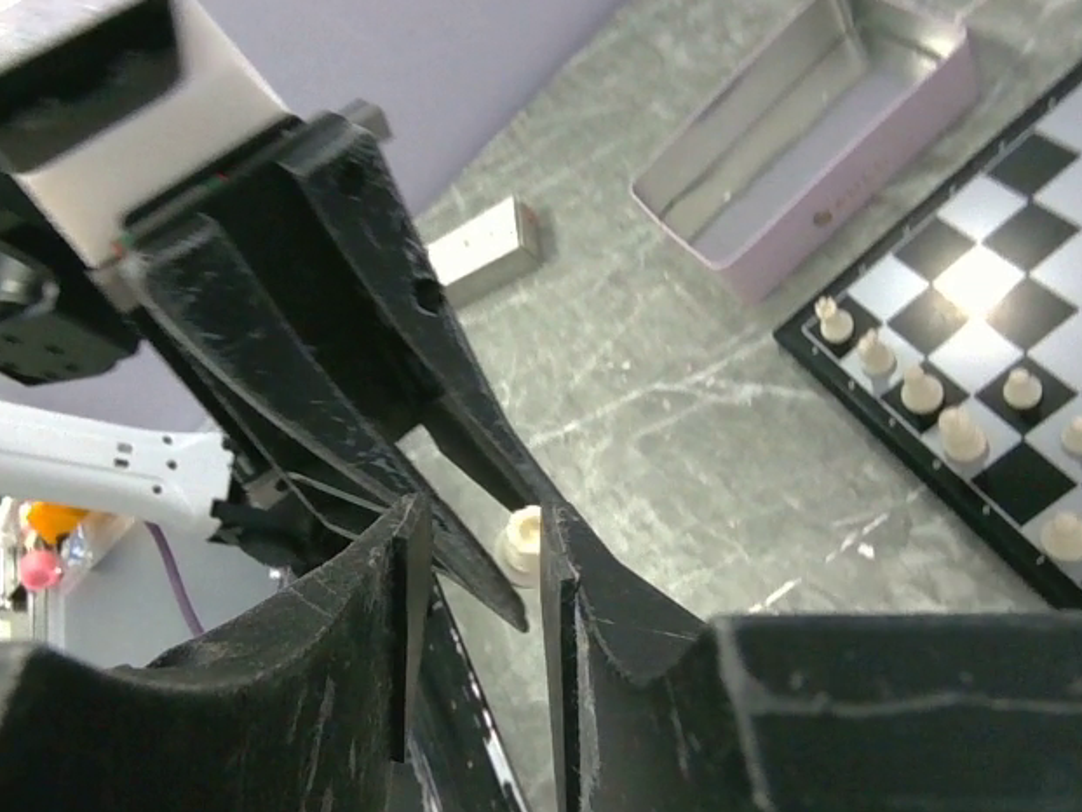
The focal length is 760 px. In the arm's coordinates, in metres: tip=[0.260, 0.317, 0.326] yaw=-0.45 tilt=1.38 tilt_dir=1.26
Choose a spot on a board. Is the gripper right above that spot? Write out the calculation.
Board: pixel (1058, 270)
Where the gripper would land: (857, 681)
Gap right in the picture ≈ 0.135 m
Gap up in the picture ≈ 0.186 m
Picture right, in the arm's axes = (cos(yaw), sin(yaw)) = (cos(-0.45), sin(-0.45)) = (0.900, -0.435)
Picture up, in the arm's axes = (-sin(yaw), cos(yaw)) = (0.435, 0.900)
Move = gap right × picture right + gap up × picture up = 0.135 × (0.900, -0.435) + 0.186 × (0.435, 0.900) = (0.202, 0.109) m
Goal = tip + move = (0.260, 0.317) + (0.202, 0.109) = (0.462, 0.426) m
Length of the move = √(0.202² + 0.109²) = 0.230 m
Lined up (within 0.02 m)? 0.230 ≥ 0.02, so no
